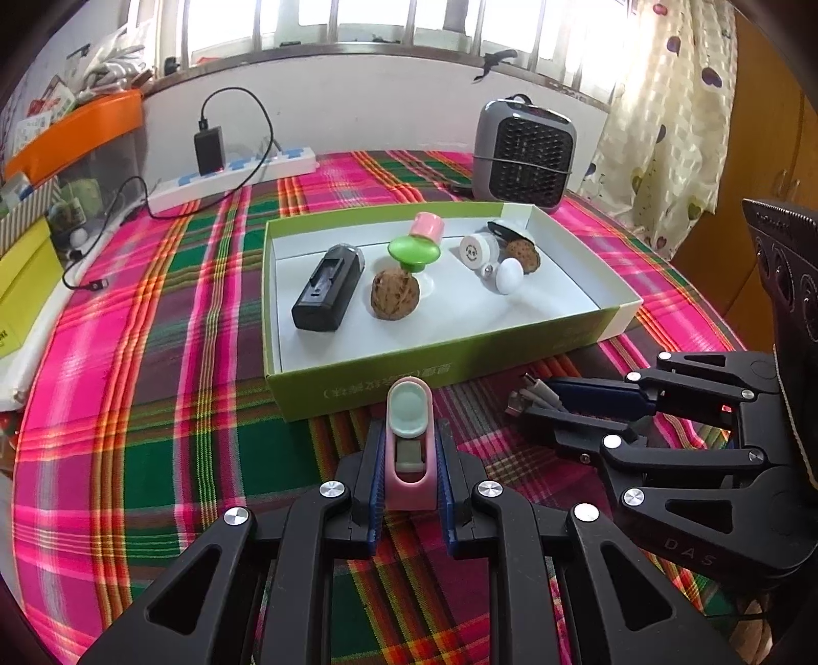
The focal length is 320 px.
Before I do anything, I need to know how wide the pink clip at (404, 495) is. Around 1.7 centimeters, I'd say.
